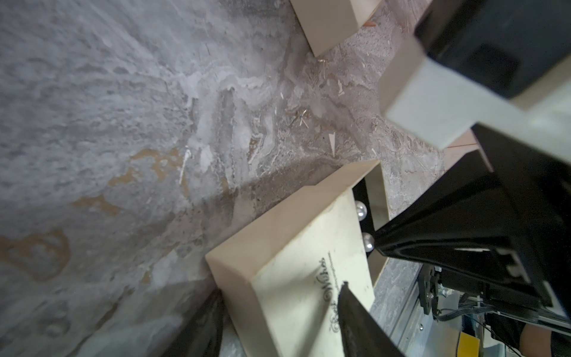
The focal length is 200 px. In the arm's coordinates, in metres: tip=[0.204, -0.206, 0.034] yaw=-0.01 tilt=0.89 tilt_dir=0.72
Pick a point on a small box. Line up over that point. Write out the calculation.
Small box: pixel (282, 267)
Spot straight below the gripper: (280, 295)
Gap right in the image ~ -0.013 m
Gap up in the image ~ 0.019 m
Image right, in the arm's axes = (cos(yaw), sin(yaw)) = (cos(-0.01), sin(-0.01)) = (1.000, -0.010)
Image up, in the arm's axes = (-sin(yaw), cos(yaw)) = (0.010, 1.000)
Move = gap right * image right + gap up * image up = -0.013 * (1.000, -0.010) + 0.019 * (0.010, 1.000) = (-0.013, 0.019) m
New position = tip + move = (0.204, -0.206) + (-0.013, 0.019) = (0.191, -0.187) m
Distance to move = sqrt((-0.013)**2 + 0.019**2) = 0.023 m
Lined up before the move (within 0.02 m)? 0.023 >= 0.02, so no
